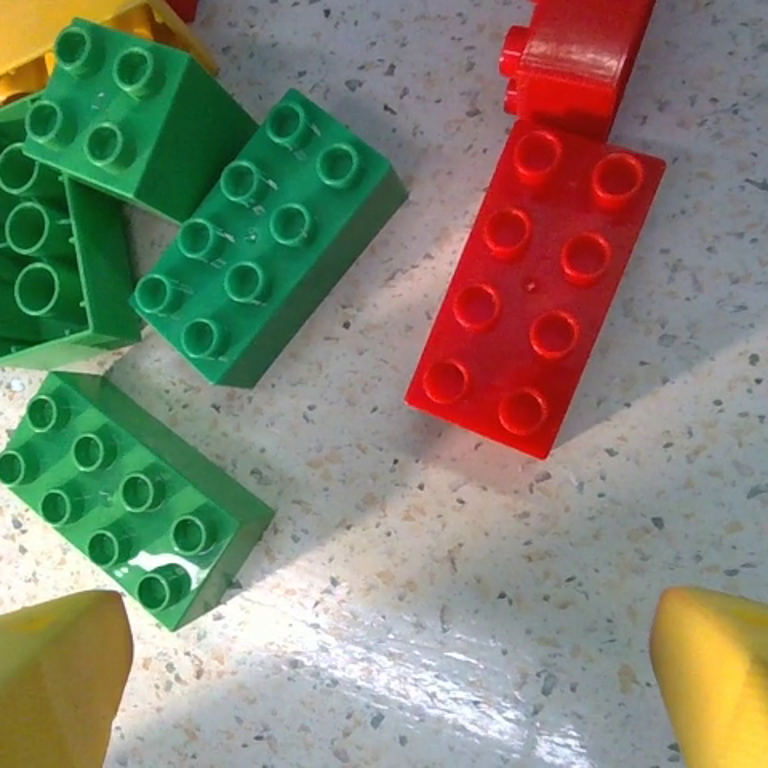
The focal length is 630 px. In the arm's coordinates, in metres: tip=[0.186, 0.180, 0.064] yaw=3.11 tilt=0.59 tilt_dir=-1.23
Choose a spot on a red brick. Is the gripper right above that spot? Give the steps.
Red brick: at (536, 287)
Spot straight below the gripper: (445, 557)
Gap right in the image ≈ 0.023 m
Gap up in the image ≈ 0.057 m
Image right, in the arm's axes = (cos(yaw), sin(yaw)) = (cos(3.11), sin(3.11)) = (-1.000, 0.032)
Image up, in the arm's axes = (-sin(yaw), cos(yaw)) = (-0.032, -1.000)
Move = gap right × image right + gap up × image up = 0.023 × (-1.000, 0.032) + 0.057 × (-0.032, -1.000) = (-0.025, -0.056) m
Goal = tip + move = (0.186, 0.180) + (-0.025, -0.056) = (0.161, 0.124) m
Distance to move = √((-0.025)² + (-0.056)²) = 0.061 m
Lined up (within 0.02 m)? 0.061 ≥ 0.02, so no
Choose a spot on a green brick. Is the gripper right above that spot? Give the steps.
Green brick: at (128, 496)
Spot straight below the gripper: (445, 557)
Gap right in the image ≈ -0.069 m
Gap up in the image ≈ 0.015 m
Image right, in the arm's axes = (cos(yaw), sin(yaw)) = (cos(3.11), sin(3.11)) = (-1.000, 0.032)
Image up, in the arm's axes = (-sin(yaw), cos(yaw)) = (-0.032, -1.000)
Move = gap right × image right + gap up × image up = -0.069 × (-1.000, 0.032) + 0.015 × (-0.032, -1.000) = (0.069, -0.017) m
Goal = tip + move = (0.186, 0.180) + (0.069, -0.017) = (0.255, 0.163) m
Distance to move = √(0.069² + (-0.017)²) = 0.071 m
Lined up (within 0.02 m)? 0.071 ≥ 0.02, so no
